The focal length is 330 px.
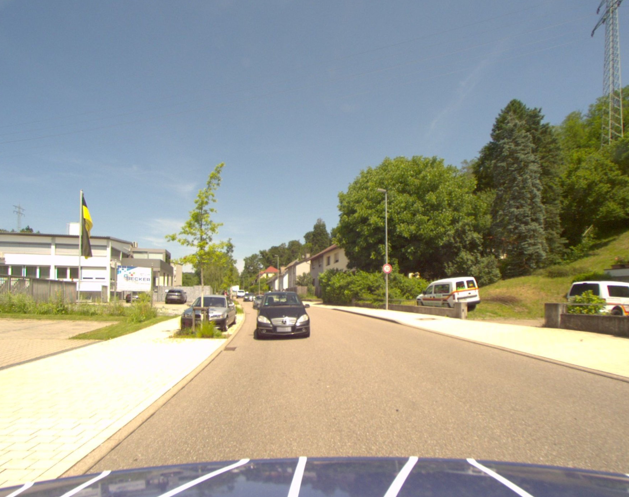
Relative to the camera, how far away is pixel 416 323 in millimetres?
14373

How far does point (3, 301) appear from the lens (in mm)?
14634

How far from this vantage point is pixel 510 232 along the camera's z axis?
25.6 meters

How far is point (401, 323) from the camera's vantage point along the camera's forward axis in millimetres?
14590

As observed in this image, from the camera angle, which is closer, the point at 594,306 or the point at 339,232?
the point at 594,306

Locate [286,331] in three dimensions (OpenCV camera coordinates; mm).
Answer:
(-916, 2636, 10102)

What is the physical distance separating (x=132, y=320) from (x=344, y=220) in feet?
80.1

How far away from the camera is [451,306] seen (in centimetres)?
1707

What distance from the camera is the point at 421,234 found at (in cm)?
2756

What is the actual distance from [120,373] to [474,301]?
16338mm

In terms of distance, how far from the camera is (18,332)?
11.0 m

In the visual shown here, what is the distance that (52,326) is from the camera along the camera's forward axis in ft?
43.1

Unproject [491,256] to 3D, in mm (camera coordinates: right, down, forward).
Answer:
(13643, 742, 25969)

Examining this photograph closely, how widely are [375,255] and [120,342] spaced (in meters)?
22.7

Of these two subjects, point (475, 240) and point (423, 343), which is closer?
point (423, 343)

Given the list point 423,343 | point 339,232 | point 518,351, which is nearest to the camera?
point 518,351

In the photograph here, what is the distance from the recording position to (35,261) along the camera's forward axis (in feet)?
103

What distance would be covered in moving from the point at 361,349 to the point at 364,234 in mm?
21763

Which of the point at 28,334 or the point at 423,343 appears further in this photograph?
the point at 28,334

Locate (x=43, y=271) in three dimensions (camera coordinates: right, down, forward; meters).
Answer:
(-29.41, 2.51, 34.47)

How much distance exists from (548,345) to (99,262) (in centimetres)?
3725

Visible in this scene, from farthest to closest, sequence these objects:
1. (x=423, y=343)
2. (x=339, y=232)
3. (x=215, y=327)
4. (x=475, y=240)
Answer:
(x=339, y=232) → (x=475, y=240) → (x=215, y=327) → (x=423, y=343)

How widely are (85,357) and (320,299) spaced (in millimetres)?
33711
